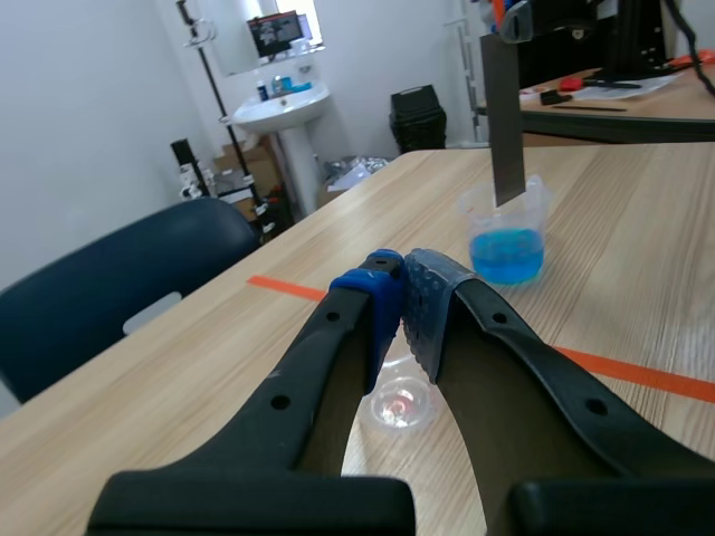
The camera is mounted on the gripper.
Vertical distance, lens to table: 27.4cm
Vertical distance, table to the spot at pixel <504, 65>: 21.6cm
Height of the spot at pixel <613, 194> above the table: 0.0cm
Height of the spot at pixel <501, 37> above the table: 23.7cm
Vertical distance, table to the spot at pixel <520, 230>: 6.6cm
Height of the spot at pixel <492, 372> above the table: 21.1cm
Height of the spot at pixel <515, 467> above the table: 19.9cm
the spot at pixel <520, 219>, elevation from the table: 7.9cm
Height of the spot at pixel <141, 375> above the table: 0.0cm
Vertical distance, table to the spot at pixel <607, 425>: 21.8cm
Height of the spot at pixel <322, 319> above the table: 22.4cm
